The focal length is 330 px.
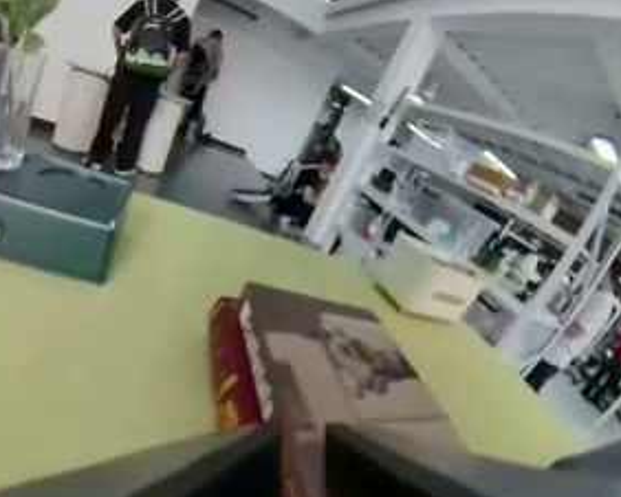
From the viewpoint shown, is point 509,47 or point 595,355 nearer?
point 509,47

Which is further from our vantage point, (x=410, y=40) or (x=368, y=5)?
(x=368, y=5)

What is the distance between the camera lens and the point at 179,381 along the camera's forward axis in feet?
0.87

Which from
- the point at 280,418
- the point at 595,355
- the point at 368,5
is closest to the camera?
the point at 280,418

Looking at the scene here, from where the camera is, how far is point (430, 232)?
2198mm

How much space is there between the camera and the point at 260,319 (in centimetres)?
27.0

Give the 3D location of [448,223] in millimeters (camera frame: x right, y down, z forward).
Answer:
(983, -185, 2279)

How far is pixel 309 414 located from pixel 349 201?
9.821 feet

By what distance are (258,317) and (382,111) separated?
2.90 metres

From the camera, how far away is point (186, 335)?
32.2cm

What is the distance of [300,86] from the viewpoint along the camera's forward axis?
5.66m

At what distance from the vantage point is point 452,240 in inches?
84.98

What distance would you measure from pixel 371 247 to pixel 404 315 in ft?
6.83

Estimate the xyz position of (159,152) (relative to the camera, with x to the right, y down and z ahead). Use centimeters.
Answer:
(-135.2, -87.6, 276.4)

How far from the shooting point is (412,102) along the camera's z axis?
2569 millimetres

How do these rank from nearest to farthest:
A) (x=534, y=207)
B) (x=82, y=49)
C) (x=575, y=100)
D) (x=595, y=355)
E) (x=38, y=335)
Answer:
(x=38, y=335) < (x=534, y=207) < (x=82, y=49) < (x=575, y=100) < (x=595, y=355)

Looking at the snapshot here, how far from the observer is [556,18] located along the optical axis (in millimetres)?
1545

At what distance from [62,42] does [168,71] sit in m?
1.32

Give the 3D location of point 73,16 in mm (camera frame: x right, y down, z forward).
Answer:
(-2059, -2090, 2188)

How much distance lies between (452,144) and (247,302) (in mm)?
2275

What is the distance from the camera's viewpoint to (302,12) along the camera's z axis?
4122 mm

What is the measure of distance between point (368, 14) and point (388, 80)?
129.8cm

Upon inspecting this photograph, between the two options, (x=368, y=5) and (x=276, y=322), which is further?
(x=368, y=5)
